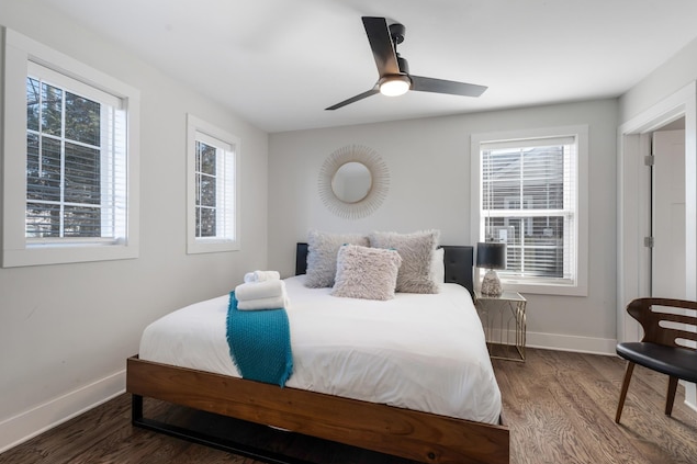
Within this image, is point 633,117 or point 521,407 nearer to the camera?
point 521,407

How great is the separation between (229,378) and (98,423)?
3.28 feet

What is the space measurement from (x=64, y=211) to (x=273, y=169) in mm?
2309

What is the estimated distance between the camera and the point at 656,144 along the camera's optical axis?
266 cm

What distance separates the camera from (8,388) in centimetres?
162

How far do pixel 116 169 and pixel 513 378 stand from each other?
335 centimetres

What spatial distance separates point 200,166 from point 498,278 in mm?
3142

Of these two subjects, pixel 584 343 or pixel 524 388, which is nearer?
pixel 524 388

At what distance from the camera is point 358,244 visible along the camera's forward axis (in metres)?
2.86

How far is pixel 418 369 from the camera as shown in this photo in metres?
1.32

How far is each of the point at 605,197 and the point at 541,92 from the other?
118cm

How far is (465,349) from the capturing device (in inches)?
53.1

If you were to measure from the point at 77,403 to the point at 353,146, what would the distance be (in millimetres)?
3206

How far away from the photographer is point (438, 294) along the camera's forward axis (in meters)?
2.43

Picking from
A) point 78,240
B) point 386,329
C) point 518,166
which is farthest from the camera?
point 518,166

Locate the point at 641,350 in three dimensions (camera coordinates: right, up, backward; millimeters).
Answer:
(1661, -672, -1729)

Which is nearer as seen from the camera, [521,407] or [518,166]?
[521,407]

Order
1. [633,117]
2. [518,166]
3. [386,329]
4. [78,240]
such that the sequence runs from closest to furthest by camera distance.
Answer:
1. [386,329]
2. [78,240]
3. [633,117]
4. [518,166]

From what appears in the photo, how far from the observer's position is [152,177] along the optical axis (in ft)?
7.86

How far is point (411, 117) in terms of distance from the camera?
3.38 metres

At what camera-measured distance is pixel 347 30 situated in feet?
6.24

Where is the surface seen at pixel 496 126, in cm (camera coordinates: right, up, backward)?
(154, 109, -317)

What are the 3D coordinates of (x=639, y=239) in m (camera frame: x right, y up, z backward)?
(2.60, -0.07, -2.73)
